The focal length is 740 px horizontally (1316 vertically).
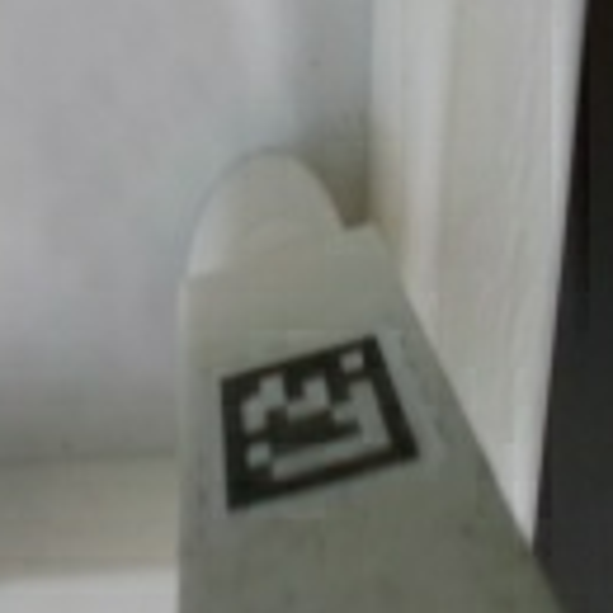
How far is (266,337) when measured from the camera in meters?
0.102

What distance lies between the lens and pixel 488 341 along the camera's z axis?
0.437 feet

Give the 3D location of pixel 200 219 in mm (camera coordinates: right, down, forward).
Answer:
(-21, -10, 145)

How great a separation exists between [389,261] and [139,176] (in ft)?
0.177

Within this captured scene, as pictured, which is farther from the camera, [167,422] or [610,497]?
[610,497]

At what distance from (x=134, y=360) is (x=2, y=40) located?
0.042m

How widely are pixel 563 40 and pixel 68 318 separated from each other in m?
0.094

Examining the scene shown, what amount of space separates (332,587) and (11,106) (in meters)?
0.093

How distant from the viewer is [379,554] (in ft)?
0.236

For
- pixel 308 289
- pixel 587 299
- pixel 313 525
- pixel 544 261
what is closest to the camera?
pixel 313 525

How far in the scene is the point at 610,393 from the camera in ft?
0.560

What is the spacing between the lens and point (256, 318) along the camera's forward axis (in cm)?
10.6

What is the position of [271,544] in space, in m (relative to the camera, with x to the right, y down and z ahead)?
(-0.004, 0.014, 0.075)

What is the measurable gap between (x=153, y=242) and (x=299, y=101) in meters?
0.032

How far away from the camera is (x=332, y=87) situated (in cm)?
14.5

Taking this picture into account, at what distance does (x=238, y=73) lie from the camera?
5.55 inches

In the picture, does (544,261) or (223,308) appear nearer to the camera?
(223,308)

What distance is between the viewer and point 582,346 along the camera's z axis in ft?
0.547

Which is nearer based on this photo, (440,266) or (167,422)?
(440,266)

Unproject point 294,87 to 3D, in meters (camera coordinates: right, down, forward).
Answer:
(-0.002, -0.024, 0.143)

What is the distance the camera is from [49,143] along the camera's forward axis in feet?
0.449

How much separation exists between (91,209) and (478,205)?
0.071 meters

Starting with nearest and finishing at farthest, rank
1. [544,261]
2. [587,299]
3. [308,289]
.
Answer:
[308,289]
[544,261]
[587,299]
